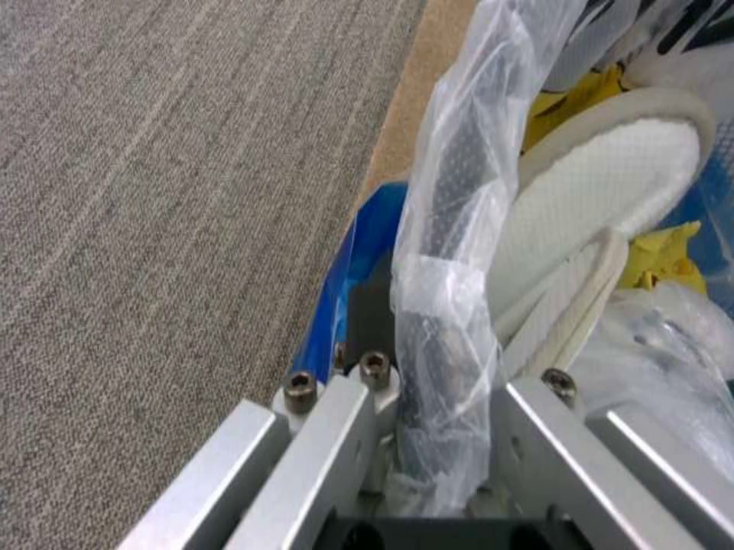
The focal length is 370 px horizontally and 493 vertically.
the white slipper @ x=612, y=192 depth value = 15.4 cm
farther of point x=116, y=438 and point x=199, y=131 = point x=199, y=131
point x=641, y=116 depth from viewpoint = 14.6 cm
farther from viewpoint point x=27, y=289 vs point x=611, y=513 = point x=27, y=289
